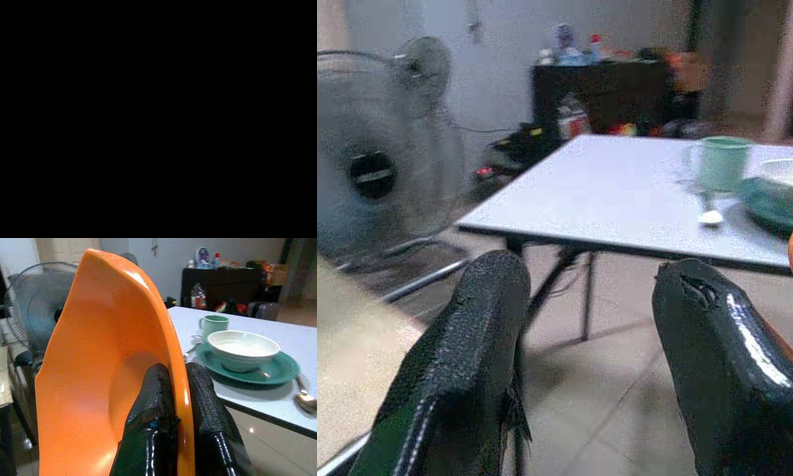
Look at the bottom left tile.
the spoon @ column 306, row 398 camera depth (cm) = 38.0
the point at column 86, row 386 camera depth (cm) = 18.1
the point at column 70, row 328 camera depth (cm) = 16.5
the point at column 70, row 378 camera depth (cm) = 18.3
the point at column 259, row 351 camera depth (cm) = 47.1
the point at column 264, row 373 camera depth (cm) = 45.4
